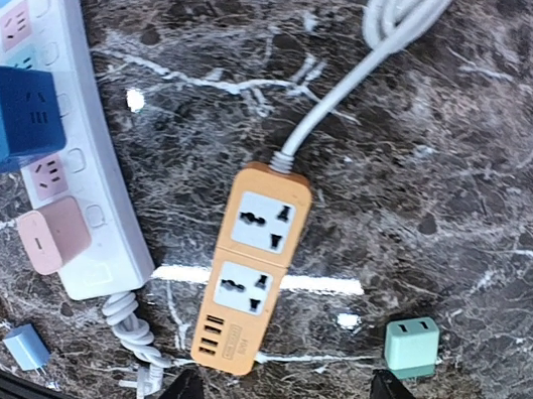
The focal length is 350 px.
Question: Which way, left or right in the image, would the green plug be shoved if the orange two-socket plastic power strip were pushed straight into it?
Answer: right

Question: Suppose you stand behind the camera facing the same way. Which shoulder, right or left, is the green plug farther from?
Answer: left

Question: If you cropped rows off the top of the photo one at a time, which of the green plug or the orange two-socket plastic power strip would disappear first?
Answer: the orange two-socket plastic power strip

